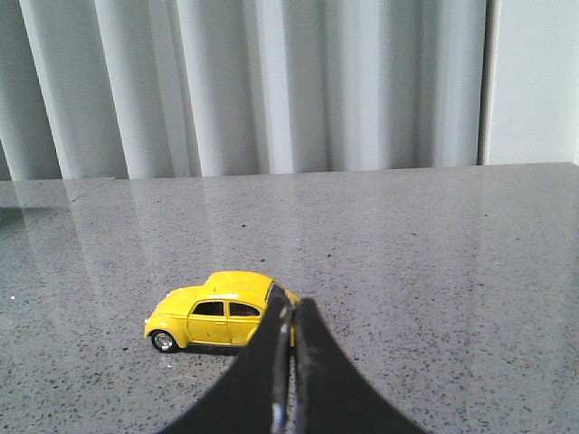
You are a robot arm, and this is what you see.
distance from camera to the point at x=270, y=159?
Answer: I'd estimate 70.7 cm.
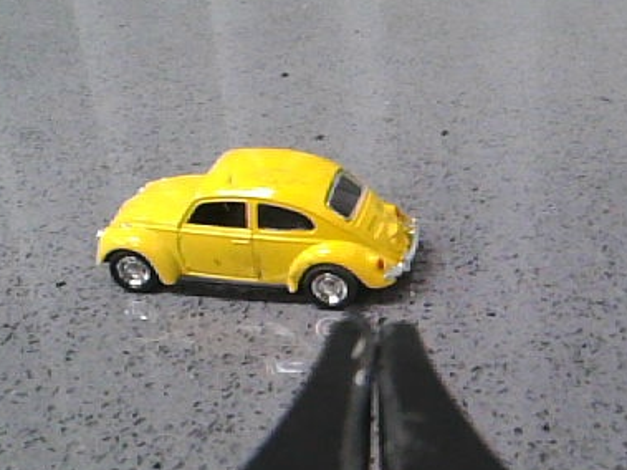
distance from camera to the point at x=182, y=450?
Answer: I'd estimate 22.3 cm.
